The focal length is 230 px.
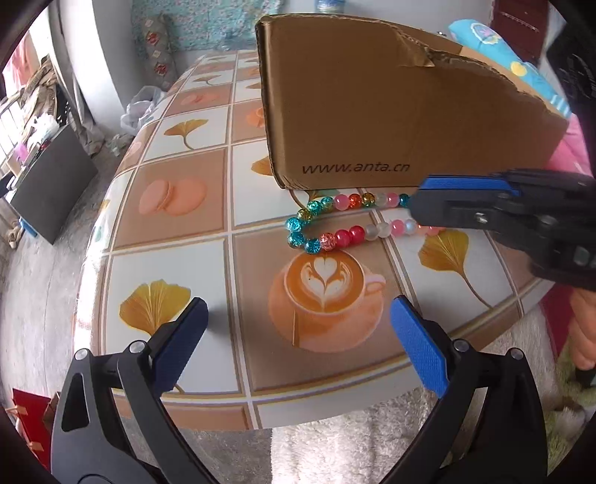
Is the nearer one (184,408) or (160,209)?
(184,408)

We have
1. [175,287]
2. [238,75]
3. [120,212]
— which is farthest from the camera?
[238,75]

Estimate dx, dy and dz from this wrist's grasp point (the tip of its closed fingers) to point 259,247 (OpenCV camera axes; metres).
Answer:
(-0.024, -0.029, 0.005)

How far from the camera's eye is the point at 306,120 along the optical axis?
108 millimetres

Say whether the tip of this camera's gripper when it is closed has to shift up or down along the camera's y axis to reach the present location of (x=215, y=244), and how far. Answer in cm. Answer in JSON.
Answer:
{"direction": "up", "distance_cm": 3.0}

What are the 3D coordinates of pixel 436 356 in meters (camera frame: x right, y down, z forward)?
(0.047, 0.041, 0.061)

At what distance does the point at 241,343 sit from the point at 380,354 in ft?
0.23

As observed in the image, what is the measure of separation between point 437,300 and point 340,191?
3.86 inches

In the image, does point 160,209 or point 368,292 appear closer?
point 368,292

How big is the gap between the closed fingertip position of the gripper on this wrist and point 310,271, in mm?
17

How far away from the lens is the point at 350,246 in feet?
0.45

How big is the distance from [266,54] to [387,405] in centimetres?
19.0

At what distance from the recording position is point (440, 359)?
5.8 centimetres

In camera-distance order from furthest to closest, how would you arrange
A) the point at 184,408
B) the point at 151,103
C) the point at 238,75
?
the point at 151,103 → the point at 238,75 → the point at 184,408

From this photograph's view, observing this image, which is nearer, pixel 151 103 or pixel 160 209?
pixel 160 209

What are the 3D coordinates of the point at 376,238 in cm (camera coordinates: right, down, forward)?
(4.8, 0.1, 13.9)

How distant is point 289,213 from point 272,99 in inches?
2.91

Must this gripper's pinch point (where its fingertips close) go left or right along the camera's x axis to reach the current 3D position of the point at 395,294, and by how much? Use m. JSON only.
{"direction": "right", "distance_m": 0.055}

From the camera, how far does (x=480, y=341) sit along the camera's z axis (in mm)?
97

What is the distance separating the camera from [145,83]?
1.15m

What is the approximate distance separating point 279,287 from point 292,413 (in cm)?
6.8

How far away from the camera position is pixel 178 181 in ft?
0.55

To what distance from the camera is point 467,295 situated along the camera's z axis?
4.53 inches

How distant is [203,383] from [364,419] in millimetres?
90

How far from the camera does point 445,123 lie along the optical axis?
10.7 cm

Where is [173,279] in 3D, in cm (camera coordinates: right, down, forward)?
(-7.6, 2.6, 12.1)

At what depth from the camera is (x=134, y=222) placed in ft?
0.47
